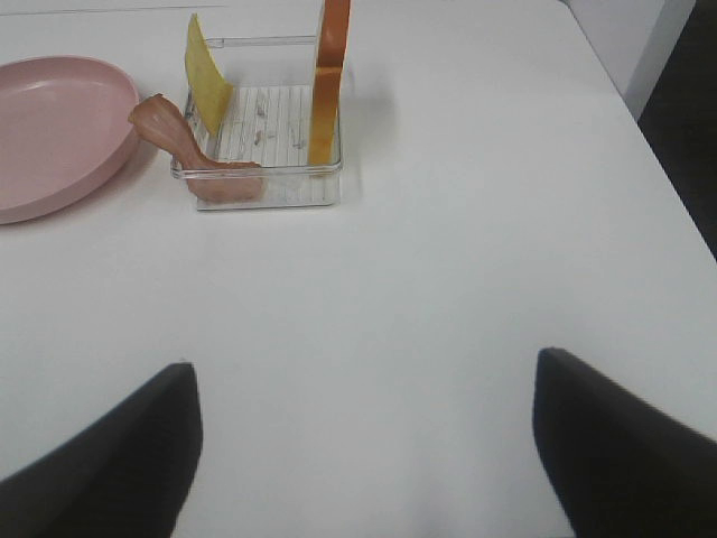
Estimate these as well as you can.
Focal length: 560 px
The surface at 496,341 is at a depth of 0.386 meters.
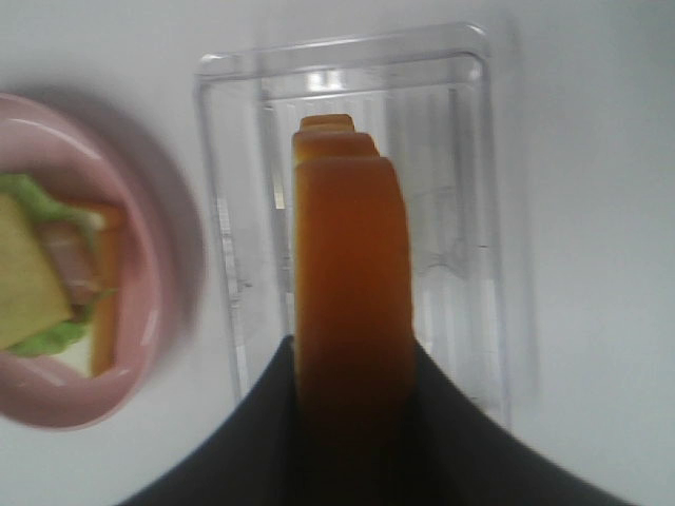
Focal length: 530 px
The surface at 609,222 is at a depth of 0.251 meters.
